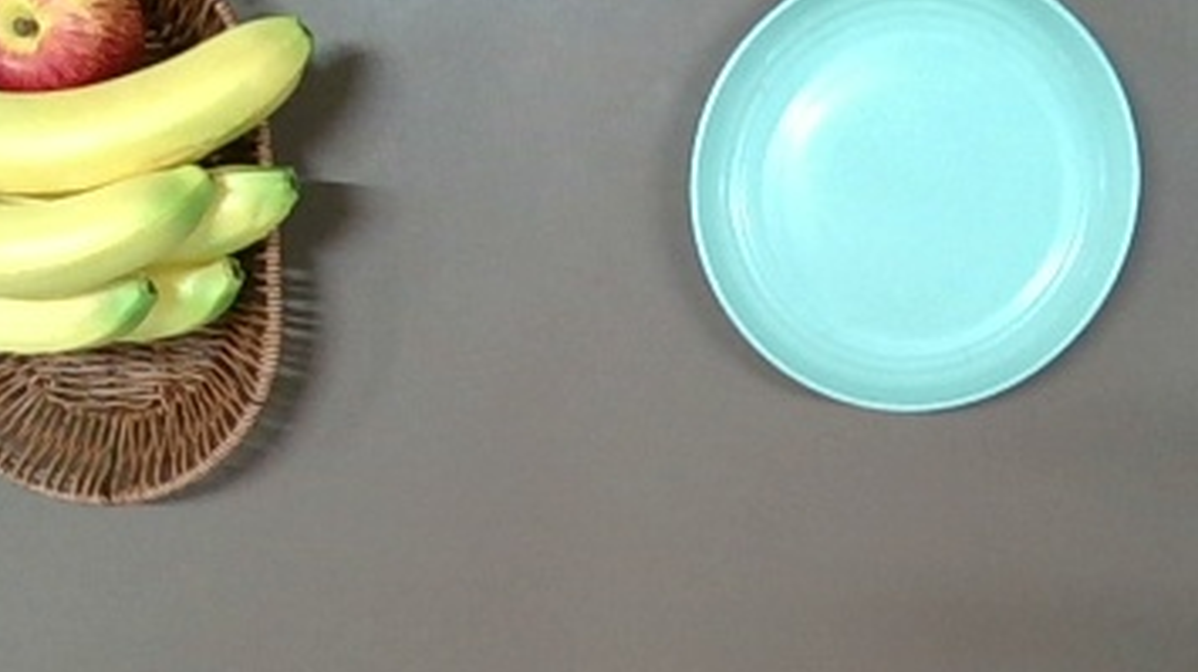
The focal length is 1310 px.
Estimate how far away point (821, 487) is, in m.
0.643
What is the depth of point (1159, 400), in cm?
62.1
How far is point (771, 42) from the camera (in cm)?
57.7
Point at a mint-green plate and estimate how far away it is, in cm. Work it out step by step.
Pixel: (916, 136)
Edge pixels: (693, 184), (1138, 184)
Span in the image = 1138 - 693 = 445 px
Real span ≈ 19.7 cm
Distance = focal length · real span / span in the image = 1310 · 19.7 / 445 = 58.0 cm
